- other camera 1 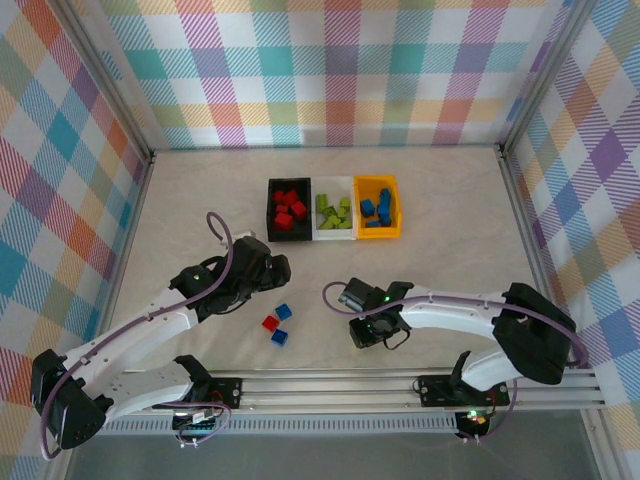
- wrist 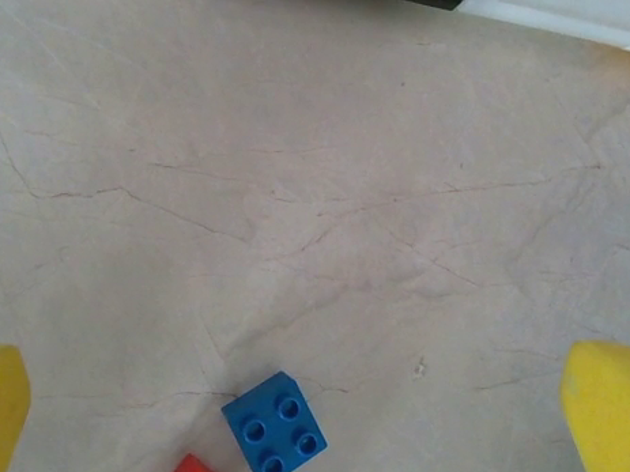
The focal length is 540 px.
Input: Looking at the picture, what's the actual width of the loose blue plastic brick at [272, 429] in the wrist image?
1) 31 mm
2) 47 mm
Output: 1
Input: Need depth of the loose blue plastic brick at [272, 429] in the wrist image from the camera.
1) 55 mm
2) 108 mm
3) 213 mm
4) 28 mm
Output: 3
